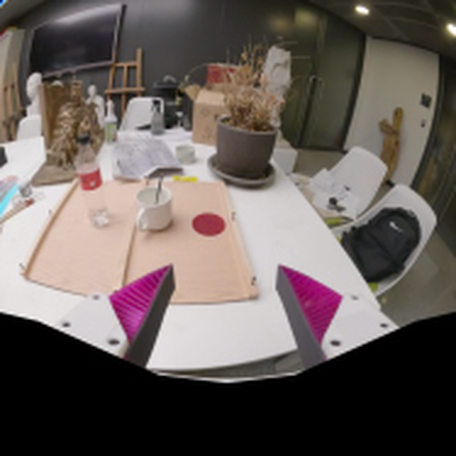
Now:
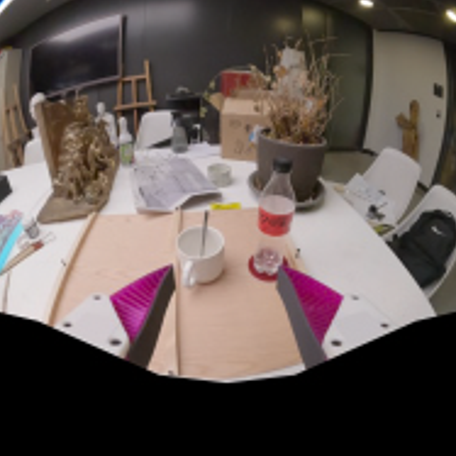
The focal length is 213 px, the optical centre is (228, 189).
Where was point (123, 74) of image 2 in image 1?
[116, 60]
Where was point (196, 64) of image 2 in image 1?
[185, 55]
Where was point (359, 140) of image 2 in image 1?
[340, 141]
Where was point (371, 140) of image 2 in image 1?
[352, 142]
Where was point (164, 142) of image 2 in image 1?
[147, 126]
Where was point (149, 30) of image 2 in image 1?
[146, 20]
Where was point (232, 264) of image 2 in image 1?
[179, 219]
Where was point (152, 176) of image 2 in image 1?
[129, 152]
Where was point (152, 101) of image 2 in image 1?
[140, 87]
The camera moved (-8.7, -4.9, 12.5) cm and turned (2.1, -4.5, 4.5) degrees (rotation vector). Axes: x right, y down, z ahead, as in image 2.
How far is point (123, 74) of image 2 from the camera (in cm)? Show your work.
Match in image 1: (116, 60)
Lens distortion: too large to triangulate
Depth by eye ≈ 201.8 cm
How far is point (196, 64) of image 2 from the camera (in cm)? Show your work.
Match in image 1: (185, 55)
Lens distortion: too large to triangulate
Depth by eye ≈ 217.8 cm
